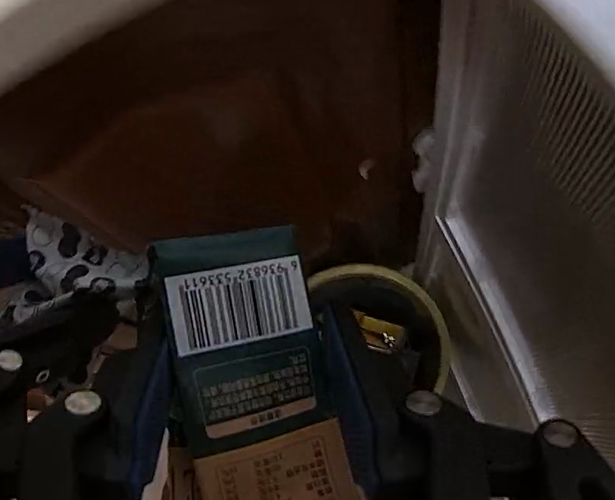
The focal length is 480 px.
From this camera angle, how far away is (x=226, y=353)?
0.105 m

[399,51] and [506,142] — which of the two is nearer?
[506,142]

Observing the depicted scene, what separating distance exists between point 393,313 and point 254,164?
421 millimetres

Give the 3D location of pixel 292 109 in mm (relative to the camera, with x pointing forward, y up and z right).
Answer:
(317, 97, -10)

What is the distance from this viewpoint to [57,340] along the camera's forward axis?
0.127 metres

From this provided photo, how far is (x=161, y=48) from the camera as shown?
0.728 feet

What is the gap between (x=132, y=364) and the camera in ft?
0.308

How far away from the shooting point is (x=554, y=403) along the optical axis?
324 mm

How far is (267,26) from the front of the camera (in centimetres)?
23.7

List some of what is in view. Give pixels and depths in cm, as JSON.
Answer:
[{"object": "yellow-rimmed bin", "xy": [434, 315], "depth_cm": 58.5}]

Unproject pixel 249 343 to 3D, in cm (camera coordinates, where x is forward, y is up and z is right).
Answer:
(10.7, -2.2, -1.3)

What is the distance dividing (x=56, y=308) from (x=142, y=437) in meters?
0.074

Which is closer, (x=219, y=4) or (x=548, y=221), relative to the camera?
(x=219, y=4)

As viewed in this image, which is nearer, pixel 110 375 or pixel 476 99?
pixel 110 375

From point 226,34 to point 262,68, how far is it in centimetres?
4.1

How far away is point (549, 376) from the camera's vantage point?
32.3 cm

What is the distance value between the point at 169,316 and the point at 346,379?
41 millimetres

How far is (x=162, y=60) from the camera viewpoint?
0.231 m
